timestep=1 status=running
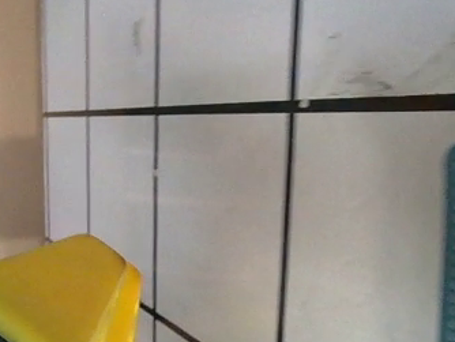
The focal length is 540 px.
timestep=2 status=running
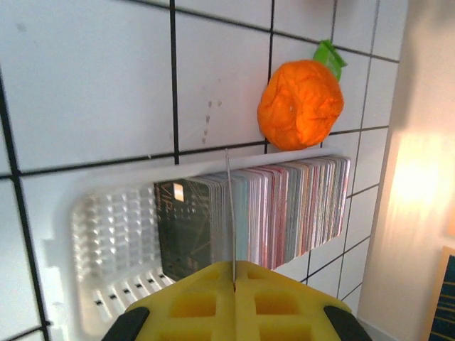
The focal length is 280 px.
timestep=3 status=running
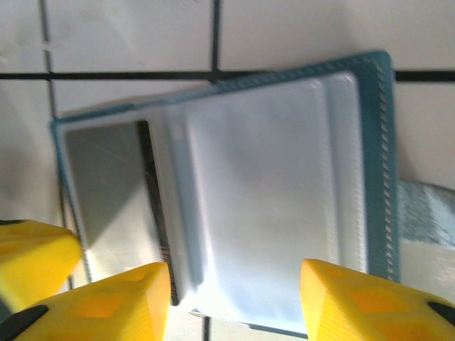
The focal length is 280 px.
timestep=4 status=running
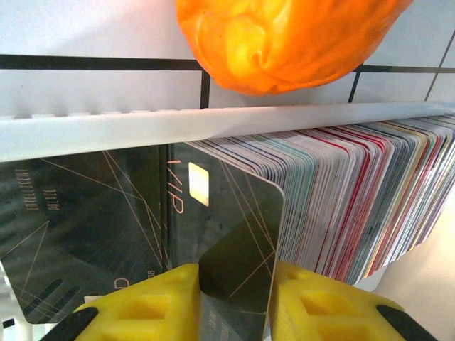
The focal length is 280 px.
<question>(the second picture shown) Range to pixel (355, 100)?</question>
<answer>14.6 inches</answer>
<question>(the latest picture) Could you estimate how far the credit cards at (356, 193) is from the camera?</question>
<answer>3.9 inches</answer>
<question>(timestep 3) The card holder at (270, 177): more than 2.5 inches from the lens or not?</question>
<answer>yes</answer>
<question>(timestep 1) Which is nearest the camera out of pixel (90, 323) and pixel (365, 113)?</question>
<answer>pixel (90, 323)</answer>
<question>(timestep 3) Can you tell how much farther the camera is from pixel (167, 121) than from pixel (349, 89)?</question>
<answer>1.0 inches</answer>
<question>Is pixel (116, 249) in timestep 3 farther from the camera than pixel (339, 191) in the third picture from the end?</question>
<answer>no</answer>
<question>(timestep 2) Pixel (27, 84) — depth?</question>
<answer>5.7 inches</answer>
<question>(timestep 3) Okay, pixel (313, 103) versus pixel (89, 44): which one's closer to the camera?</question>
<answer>pixel (313, 103)</answer>
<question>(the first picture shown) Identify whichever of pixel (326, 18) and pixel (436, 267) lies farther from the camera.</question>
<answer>pixel (326, 18)</answer>
